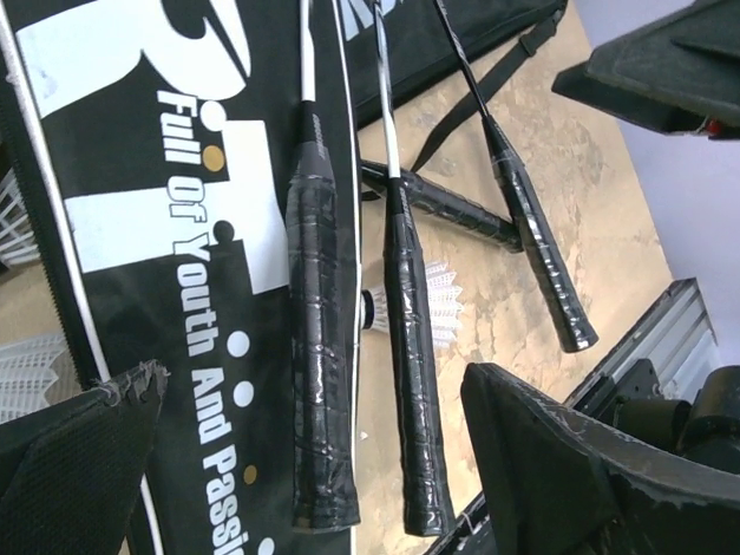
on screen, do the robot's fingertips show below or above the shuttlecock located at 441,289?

below

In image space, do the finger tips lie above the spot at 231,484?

yes

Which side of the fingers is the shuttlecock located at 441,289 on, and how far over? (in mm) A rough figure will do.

66 mm right

